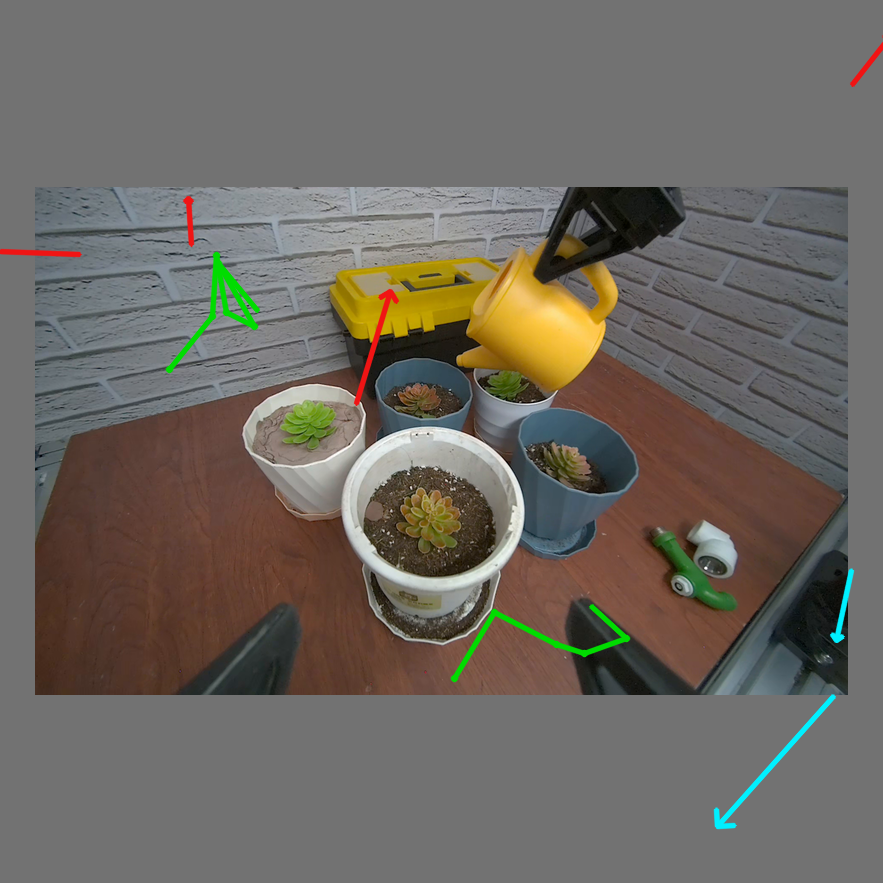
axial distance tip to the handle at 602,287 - 24.2 cm
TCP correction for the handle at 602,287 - 15.8 cm to the right and 9.4 cm up
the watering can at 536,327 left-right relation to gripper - Right
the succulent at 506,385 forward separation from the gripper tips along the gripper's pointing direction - 38.1 cm
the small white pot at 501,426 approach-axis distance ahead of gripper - 34.6 cm
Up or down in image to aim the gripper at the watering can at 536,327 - Up
